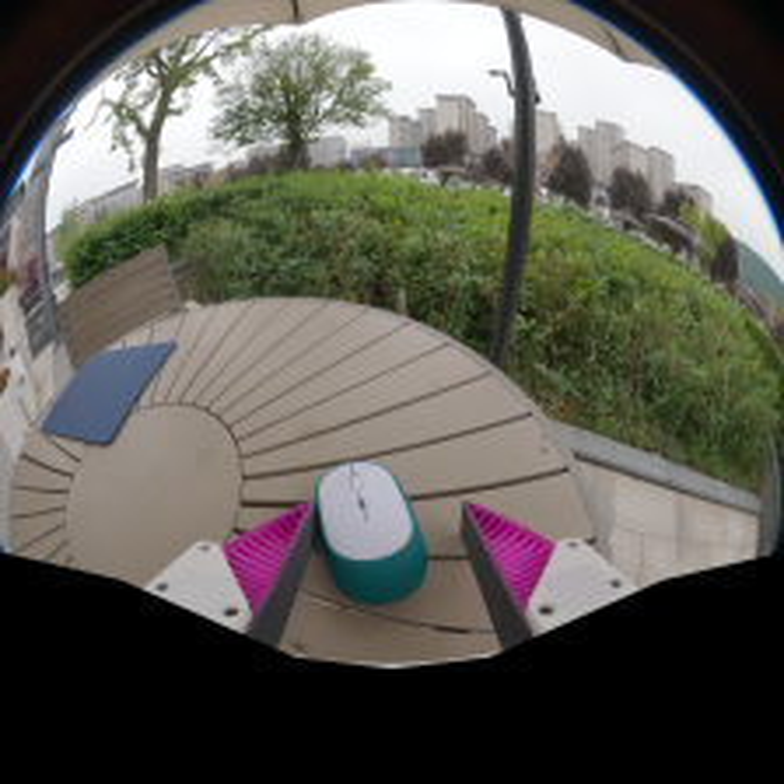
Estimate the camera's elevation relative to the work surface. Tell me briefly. The camera is 19.5 cm above the work surface.
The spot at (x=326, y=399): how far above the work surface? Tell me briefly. The spot at (x=326, y=399) is 0.0 cm above the work surface.
